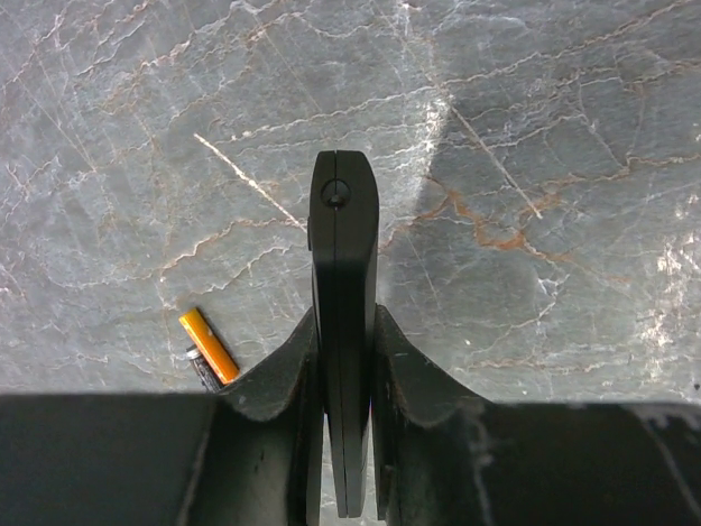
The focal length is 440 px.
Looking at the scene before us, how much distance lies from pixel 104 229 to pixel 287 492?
0.745ft

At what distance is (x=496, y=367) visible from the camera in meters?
0.172

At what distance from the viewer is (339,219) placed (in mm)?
84

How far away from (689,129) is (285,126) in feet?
0.428

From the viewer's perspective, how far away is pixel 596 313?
0.147 metres

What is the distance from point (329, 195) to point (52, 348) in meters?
0.326

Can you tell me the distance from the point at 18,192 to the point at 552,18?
0.966ft

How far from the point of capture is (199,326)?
0.230 meters

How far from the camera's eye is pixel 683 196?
124 mm

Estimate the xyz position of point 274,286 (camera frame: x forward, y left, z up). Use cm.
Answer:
(20.5, 3.5, -1.1)

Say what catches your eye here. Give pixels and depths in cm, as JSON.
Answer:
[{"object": "desk", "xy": [551, 159], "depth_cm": 13.5}, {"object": "remote", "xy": [344, 243], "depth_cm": 8.3}]

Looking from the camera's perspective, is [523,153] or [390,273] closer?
[523,153]

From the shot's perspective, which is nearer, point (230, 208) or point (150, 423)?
point (150, 423)

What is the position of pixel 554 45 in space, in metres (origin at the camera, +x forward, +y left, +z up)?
(0.124, -0.058, 0.062)

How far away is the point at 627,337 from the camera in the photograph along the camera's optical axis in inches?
5.75

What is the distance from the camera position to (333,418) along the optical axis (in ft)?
0.379

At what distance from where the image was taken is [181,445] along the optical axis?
3.2cm

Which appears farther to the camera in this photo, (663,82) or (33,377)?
(33,377)
